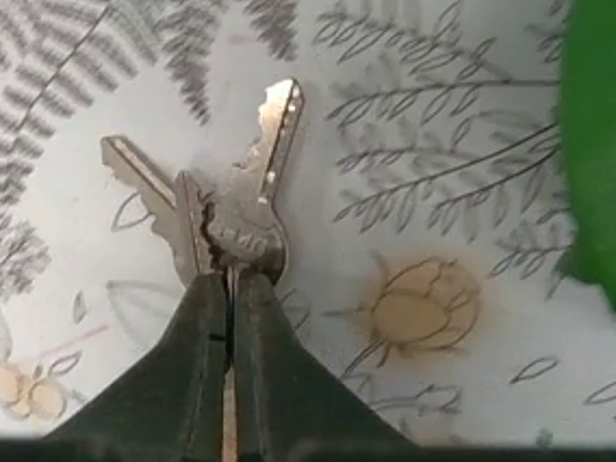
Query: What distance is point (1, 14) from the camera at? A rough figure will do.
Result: around 156 mm
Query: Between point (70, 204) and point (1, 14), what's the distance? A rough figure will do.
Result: around 39 mm
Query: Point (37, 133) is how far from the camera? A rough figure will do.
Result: around 160 mm
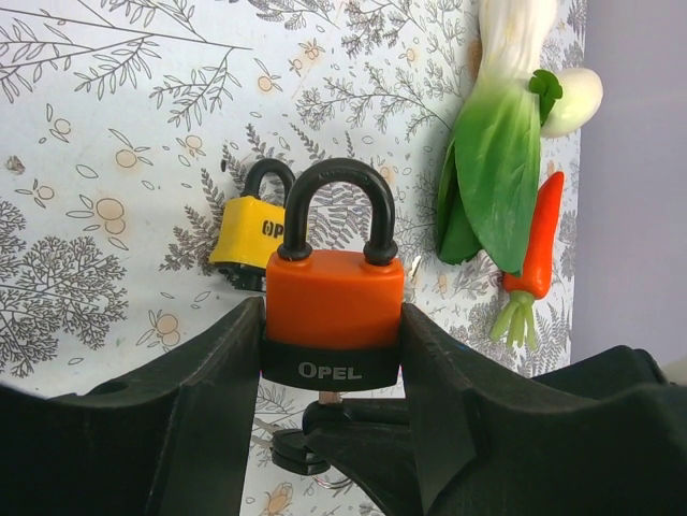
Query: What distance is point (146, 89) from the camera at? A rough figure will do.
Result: around 193 mm
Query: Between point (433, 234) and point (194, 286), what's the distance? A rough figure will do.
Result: around 200 mm
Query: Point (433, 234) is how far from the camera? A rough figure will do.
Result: around 341 mm
